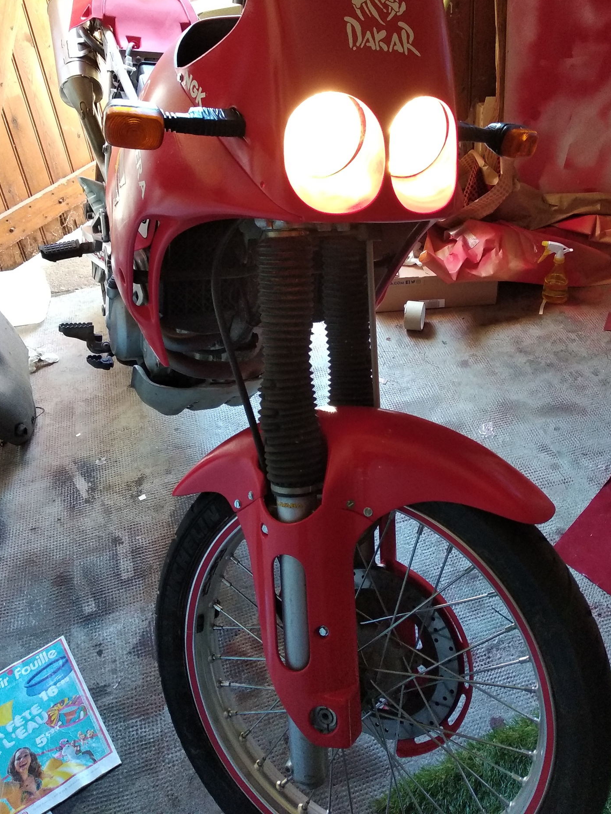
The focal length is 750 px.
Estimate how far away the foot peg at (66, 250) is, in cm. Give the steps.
Opposite edges: (40, 254), (100, 243)
True span ≈ 14.3 cm
Apparent span = √((100 − 40)² + (254 − 243)²) = 61 px
Depth = focal length × true span / apparent span = 750 × 14.3 / 61 = 175.8 cm
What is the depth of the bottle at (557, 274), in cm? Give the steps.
Opposite edges: (549, 240), (542, 313)
True span ≈ 22.7 cm
Apparent span = √((549 − 542)² + (313 − 240)²) = 73 px
Depth = focal length × true span / apparent span = 750 × 22.7 / 73 = 233.2 cm
